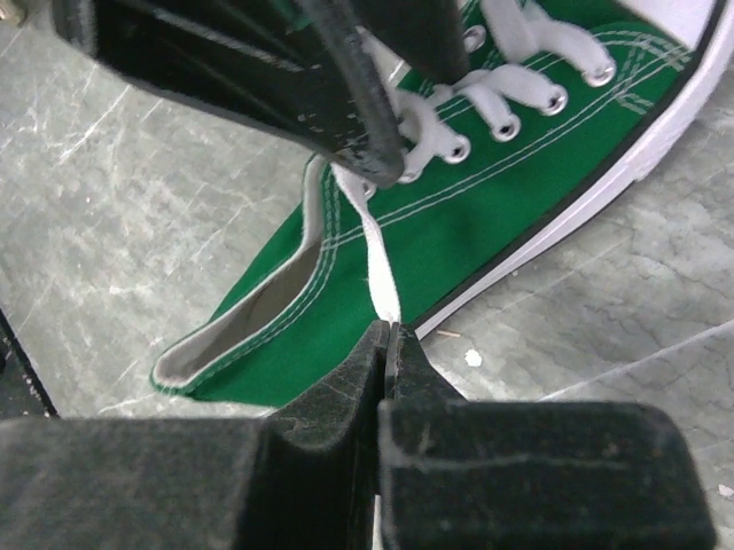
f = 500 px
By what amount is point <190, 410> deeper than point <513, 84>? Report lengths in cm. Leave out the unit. 12.6
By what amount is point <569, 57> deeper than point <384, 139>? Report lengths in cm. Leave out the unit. 2.8
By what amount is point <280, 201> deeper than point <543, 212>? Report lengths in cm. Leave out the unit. 9.5
